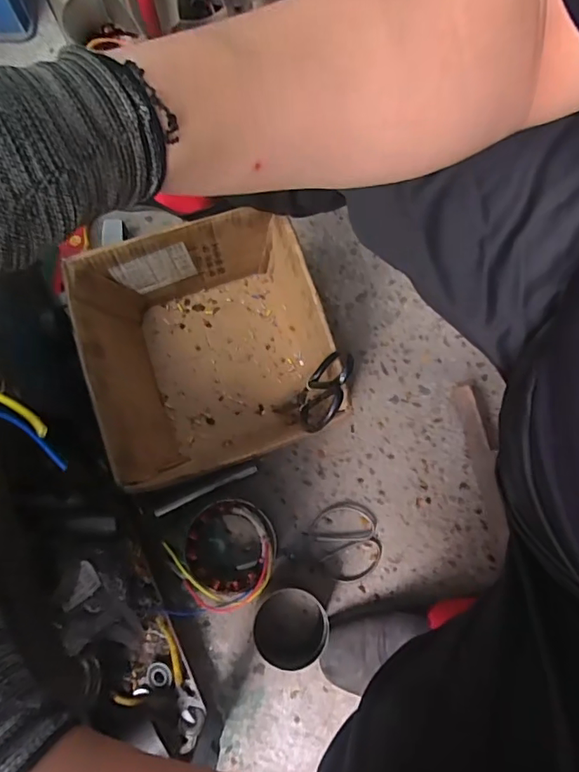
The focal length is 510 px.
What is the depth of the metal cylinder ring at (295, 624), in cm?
64.6
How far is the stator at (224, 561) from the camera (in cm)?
66.8
